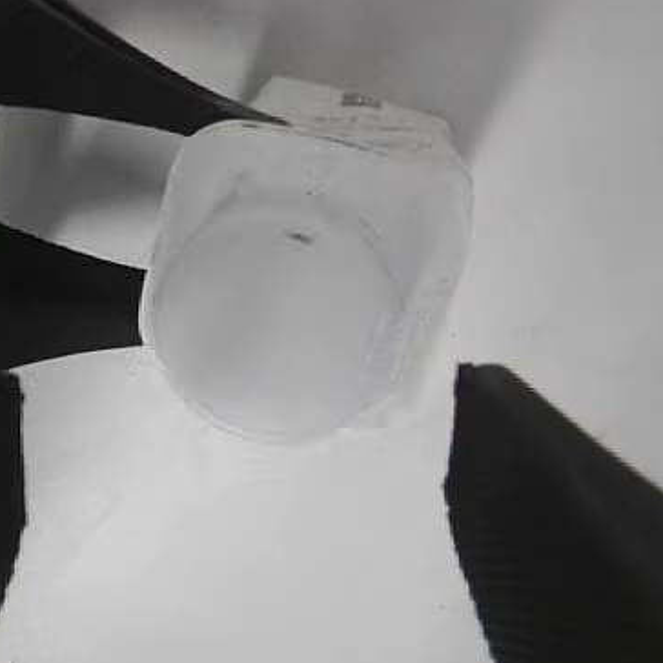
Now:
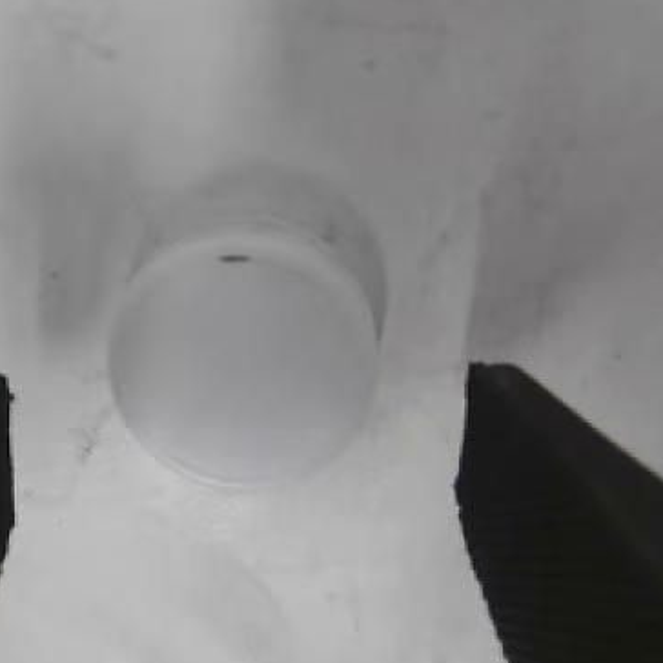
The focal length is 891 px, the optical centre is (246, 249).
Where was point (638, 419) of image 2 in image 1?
out of view
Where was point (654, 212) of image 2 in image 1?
out of view
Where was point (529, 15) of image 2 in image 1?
out of view
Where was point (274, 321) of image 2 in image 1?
out of view
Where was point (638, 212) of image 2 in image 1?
out of view
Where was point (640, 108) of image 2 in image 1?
out of view
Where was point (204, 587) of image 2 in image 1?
out of view
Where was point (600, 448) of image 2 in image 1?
on the gripper
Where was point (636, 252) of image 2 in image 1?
out of view
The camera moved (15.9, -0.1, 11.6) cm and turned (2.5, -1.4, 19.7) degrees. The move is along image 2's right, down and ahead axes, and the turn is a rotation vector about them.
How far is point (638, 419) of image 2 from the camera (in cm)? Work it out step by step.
In image 1: out of view, so can't triangulate
Depth ≈ 12.4 cm
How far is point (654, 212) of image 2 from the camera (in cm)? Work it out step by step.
In image 1: out of view, so can't triangulate
Depth ≈ 11.6 cm
